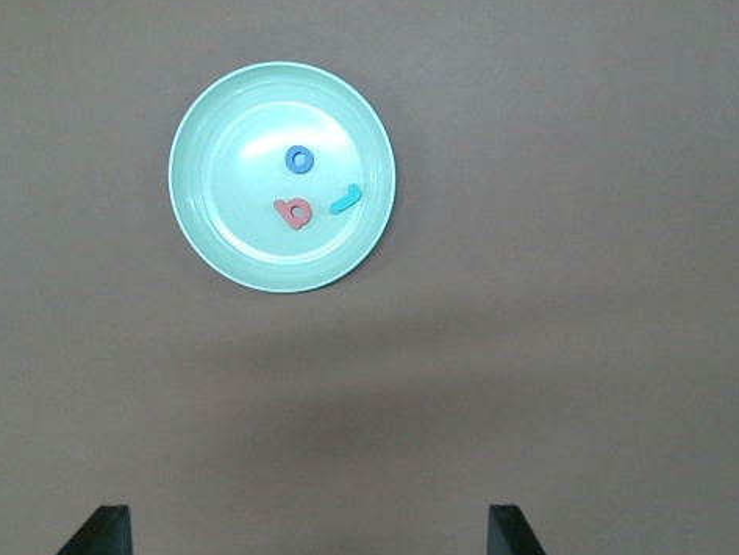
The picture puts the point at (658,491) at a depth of 59.0cm.
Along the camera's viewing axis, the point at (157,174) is 54.4cm out.
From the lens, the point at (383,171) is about 52.8cm away.
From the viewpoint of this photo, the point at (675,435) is 58.3cm away.
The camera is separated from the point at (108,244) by 55.2cm.
